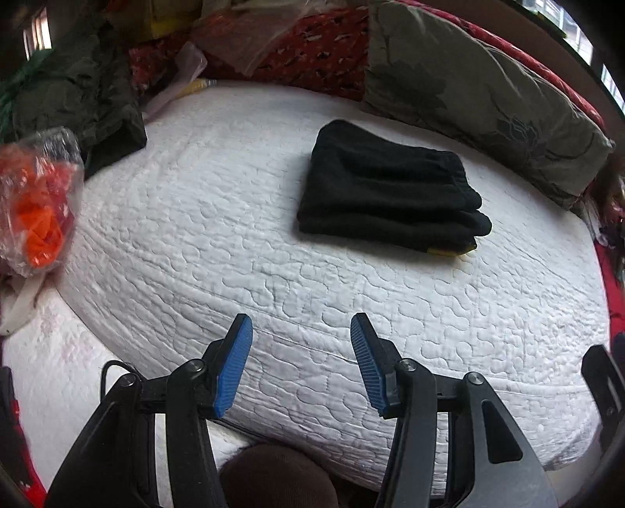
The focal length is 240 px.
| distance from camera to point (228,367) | 79 mm |
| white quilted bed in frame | True |
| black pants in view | True |
